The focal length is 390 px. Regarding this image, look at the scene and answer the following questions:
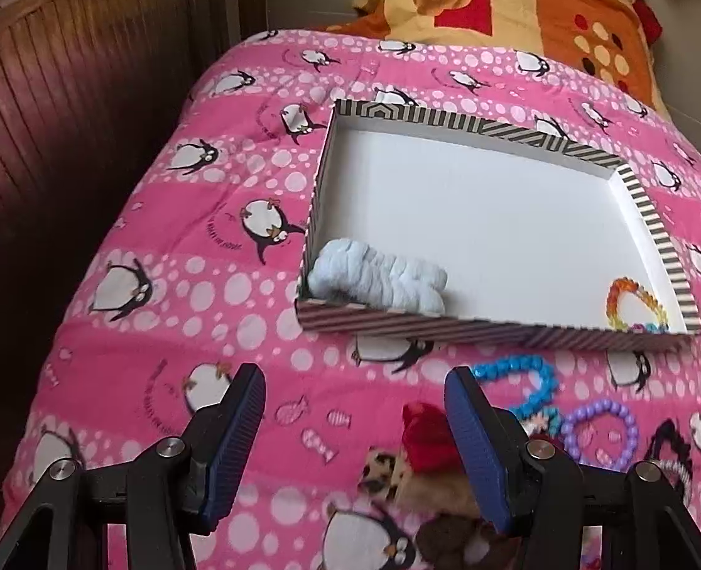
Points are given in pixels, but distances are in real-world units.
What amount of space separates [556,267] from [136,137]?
54.8cm

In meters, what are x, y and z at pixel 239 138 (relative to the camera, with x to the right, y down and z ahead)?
(-0.103, -0.136, 0.333)

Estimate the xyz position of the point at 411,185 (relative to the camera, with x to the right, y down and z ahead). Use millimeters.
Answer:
(53, -86, 325)

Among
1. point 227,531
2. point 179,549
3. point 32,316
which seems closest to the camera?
point 179,549

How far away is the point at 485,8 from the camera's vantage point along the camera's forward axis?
1.478 ft

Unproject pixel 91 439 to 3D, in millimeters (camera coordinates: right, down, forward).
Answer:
(-160, 95, 186)

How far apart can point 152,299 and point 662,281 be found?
43.1cm

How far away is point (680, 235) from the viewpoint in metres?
0.341

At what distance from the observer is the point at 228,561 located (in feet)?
0.528

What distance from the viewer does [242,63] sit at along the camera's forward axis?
1.353 feet

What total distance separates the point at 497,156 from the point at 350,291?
248 mm

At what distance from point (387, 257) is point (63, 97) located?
37.9 cm

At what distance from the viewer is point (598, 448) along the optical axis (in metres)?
0.206

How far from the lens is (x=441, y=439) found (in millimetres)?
171

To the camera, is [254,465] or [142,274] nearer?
[254,465]

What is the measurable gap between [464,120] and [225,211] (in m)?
0.239

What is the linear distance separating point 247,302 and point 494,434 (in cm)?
20.0

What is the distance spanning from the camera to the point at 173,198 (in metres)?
0.290

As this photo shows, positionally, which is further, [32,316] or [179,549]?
[32,316]

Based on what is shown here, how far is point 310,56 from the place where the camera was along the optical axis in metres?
0.432

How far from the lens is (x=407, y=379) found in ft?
0.757

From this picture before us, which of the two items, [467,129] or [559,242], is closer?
[559,242]

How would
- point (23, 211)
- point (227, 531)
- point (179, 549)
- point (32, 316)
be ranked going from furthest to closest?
point (32, 316)
point (23, 211)
point (227, 531)
point (179, 549)
